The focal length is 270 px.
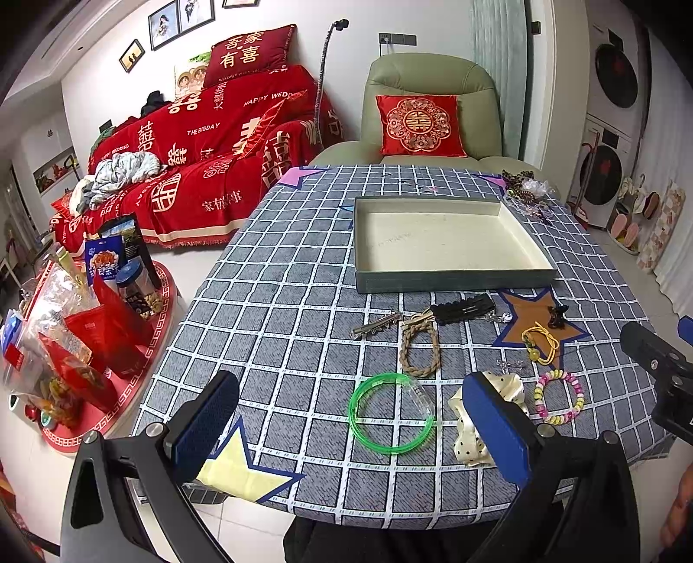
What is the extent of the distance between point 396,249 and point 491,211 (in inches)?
9.40

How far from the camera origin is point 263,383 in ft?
0.828

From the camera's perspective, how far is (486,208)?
0.450 metres

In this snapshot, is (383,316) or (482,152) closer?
(383,316)

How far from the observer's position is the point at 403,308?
1.020ft

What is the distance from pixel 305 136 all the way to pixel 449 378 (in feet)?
3.641

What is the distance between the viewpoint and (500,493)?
15.5cm

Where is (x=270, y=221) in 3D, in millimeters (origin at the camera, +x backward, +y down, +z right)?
(-480, -142, -151)

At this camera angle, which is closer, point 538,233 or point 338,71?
point 538,233

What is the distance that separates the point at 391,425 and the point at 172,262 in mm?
1660

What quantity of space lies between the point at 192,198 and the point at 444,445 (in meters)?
1.479

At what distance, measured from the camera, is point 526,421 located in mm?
67

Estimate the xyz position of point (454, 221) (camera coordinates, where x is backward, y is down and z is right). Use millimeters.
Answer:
(-439, -134, 188)

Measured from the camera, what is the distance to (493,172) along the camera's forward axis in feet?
3.060

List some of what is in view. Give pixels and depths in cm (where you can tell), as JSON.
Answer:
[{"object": "red-covered sofa", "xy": [208, 165], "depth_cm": 118.7}, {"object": "black hair clip", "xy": [464, 309], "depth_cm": 29.8}, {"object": "braided rope bracelet", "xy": [419, 351]}, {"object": "grey checked cloth", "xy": [277, 303], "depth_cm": 32.8}, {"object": "metal clip", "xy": [376, 325], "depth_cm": 28.9}, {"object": "empty grey-green tray", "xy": [451, 280], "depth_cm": 31.1}]

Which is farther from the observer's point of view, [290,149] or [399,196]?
[290,149]

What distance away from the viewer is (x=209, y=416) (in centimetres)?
7.9

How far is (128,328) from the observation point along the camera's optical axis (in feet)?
1.594
